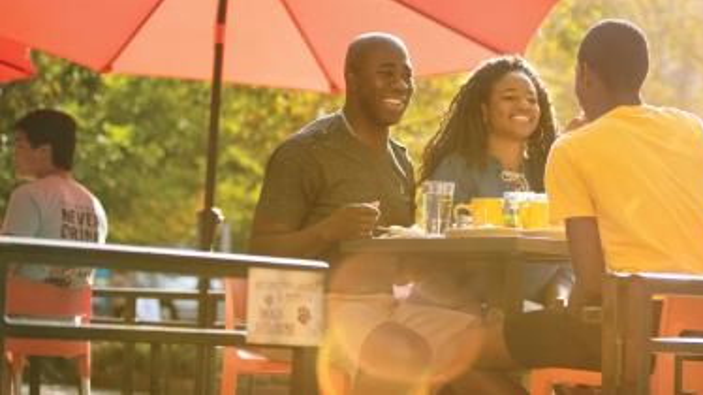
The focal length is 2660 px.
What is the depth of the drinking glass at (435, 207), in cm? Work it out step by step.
Edges: (437, 180), (437, 235)
True size ≈ 21.1 cm
Apparent size = 235 - 180 = 55 px
Depth = focal length × true size / apparent size = 2660 × 21.1 / 55 = 1020.5 cm
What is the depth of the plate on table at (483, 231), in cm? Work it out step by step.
Edges: (445, 232), (522, 231)
True size ≈ 27.4 cm
Apparent size = √((522 - 445)² + (232 - 231)²) = 77 px
Depth = focal length × true size / apparent size = 2660 × 27.4 / 77 = 946.5 cm
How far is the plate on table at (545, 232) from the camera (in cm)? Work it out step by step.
Edges: (520, 233), (565, 233)
True size ≈ 16.4 cm
Apparent size = 565 - 520 = 45 px
Depth = focal length × true size / apparent size = 2660 × 16.4 / 45 = 969.4 cm
